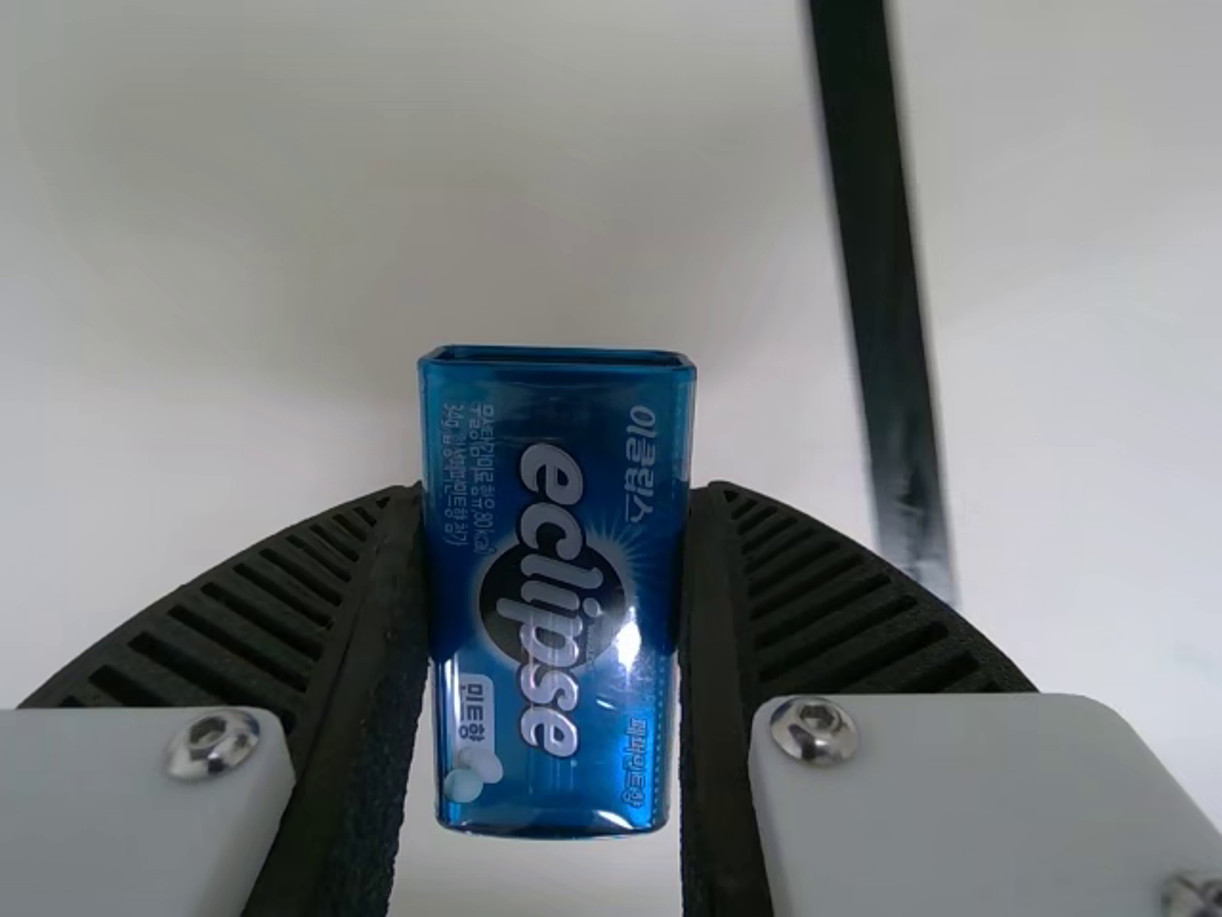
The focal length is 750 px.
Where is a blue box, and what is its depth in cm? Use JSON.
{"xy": [556, 774], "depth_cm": 11.2}
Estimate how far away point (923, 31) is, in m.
0.159
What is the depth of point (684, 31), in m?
0.158
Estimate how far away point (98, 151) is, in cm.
16.0
